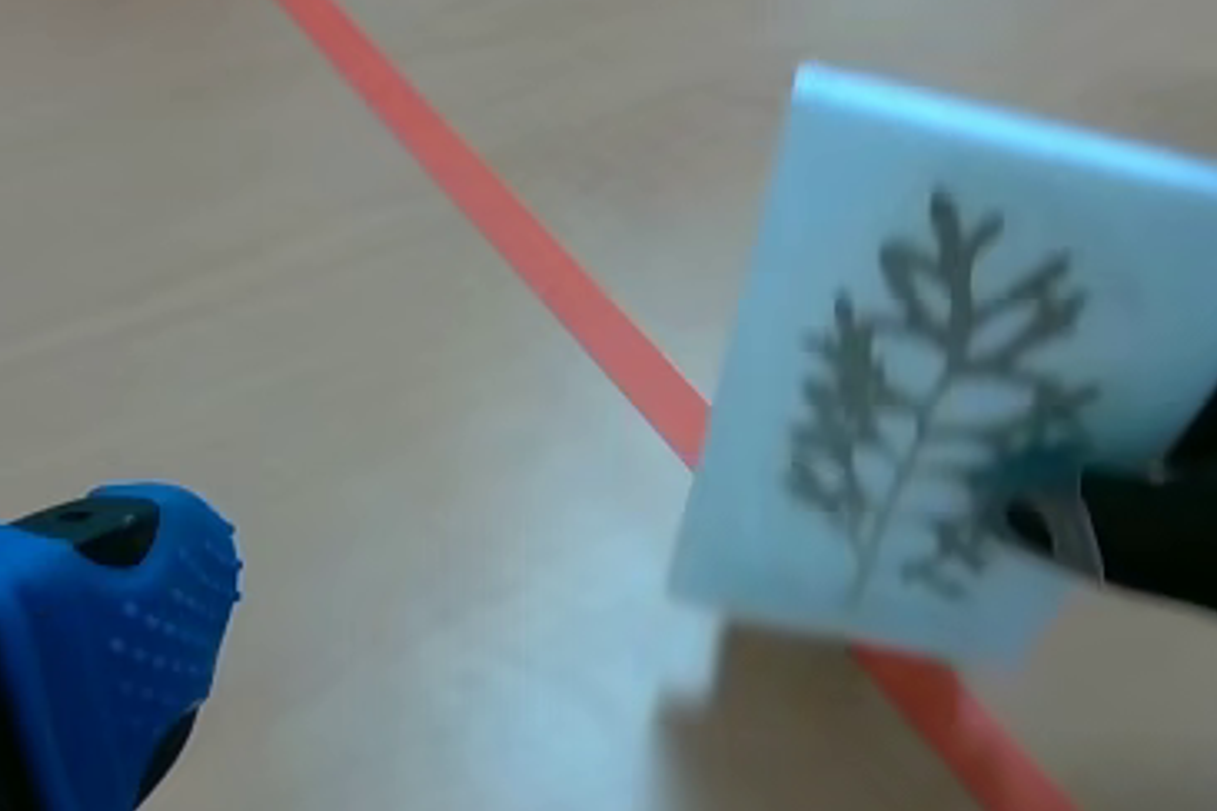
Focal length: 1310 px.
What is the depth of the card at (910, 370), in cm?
26.0
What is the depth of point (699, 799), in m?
0.32
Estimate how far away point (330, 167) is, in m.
0.45
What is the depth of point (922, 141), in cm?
22.2
